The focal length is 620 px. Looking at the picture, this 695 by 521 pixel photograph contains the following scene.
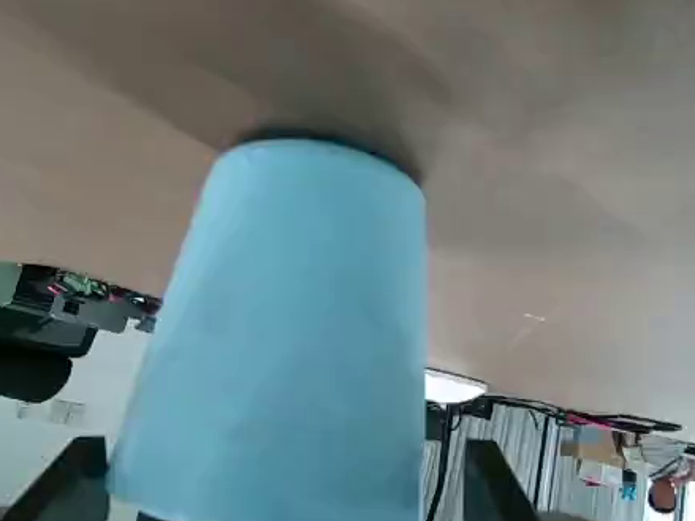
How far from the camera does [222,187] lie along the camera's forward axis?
0.479 ft

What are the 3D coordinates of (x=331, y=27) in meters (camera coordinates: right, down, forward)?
(-0.003, -0.039, 0.102)

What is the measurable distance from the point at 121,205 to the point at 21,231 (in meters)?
0.196

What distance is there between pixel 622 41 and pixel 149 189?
0.605 ft

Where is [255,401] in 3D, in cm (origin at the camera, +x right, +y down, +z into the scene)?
(-1.8, 2.7, 11.6)

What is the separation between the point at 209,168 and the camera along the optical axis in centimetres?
19.0

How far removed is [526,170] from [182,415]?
0.092 meters

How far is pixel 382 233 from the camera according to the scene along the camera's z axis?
140 millimetres

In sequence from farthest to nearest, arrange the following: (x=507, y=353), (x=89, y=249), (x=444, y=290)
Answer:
1. (x=507, y=353)
2. (x=89, y=249)
3. (x=444, y=290)

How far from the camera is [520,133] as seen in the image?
12.5 centimetres

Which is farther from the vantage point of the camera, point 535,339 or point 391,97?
point 535,339

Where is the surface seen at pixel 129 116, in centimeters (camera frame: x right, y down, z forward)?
(-5.9, -3.9, 16.2)

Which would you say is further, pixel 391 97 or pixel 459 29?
pixel 391 97

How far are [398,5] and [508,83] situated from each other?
0.026 meters

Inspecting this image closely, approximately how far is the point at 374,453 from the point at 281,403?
2.1 centimetres

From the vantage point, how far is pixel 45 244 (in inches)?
18.02

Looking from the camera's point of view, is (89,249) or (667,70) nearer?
(667,70)

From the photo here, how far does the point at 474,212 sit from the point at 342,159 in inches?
2.11

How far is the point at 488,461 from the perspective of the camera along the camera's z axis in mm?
128

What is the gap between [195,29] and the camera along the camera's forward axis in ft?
0.366

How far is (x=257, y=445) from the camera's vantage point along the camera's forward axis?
0.371 feet

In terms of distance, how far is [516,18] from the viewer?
9.0cm

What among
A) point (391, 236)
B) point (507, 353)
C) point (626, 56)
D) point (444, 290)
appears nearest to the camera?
point (626, 56)
